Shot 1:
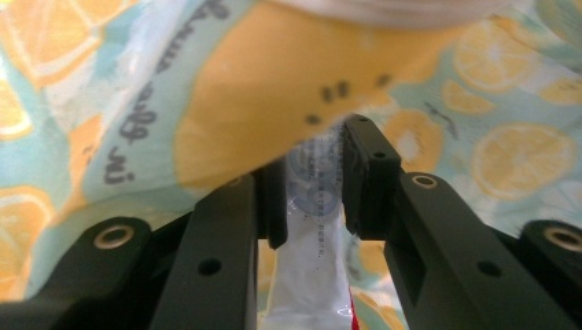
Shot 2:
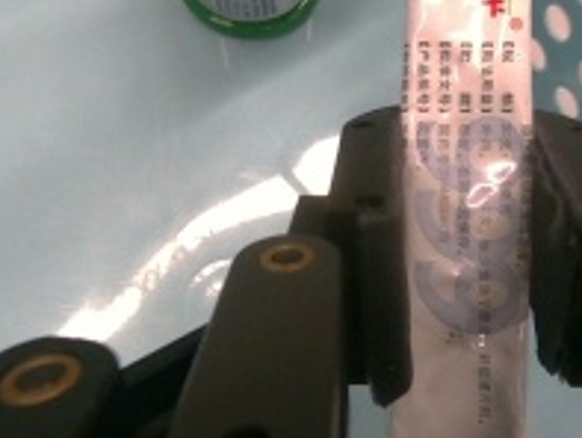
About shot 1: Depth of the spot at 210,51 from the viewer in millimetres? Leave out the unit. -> 78
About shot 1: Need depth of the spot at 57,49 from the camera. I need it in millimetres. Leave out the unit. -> 144
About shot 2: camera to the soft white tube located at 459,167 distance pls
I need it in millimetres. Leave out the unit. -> 89
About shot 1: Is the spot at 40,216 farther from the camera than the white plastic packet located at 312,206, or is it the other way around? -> spot at 40,216
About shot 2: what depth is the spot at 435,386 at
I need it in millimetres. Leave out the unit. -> 91
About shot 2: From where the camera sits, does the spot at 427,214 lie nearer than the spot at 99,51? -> yep
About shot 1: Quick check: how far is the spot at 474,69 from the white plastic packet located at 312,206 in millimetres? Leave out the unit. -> 184
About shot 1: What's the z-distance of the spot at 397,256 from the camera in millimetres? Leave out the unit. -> 79
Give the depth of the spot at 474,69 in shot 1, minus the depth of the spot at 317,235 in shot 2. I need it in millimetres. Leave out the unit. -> 118
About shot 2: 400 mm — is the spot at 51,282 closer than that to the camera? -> yep
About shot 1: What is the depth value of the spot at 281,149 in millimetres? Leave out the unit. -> 94
